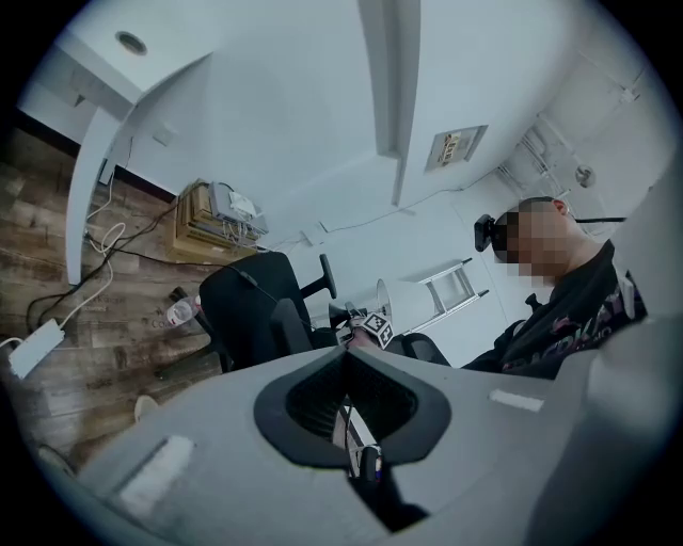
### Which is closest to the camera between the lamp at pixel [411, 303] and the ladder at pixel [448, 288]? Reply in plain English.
The lamp, I think.

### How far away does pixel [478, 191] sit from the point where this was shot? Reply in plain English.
It's 1.495 m away.

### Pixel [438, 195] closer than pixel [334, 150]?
nope

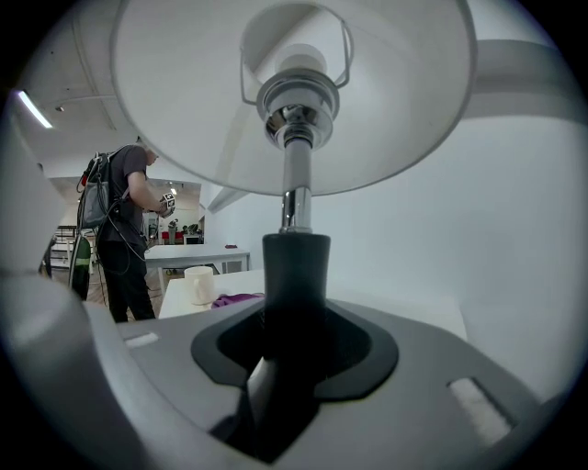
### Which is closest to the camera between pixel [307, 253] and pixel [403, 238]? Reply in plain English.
Pixel [307, 253], I think.

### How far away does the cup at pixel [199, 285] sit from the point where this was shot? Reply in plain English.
It's 0.295 m away.

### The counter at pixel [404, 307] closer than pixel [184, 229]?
yep

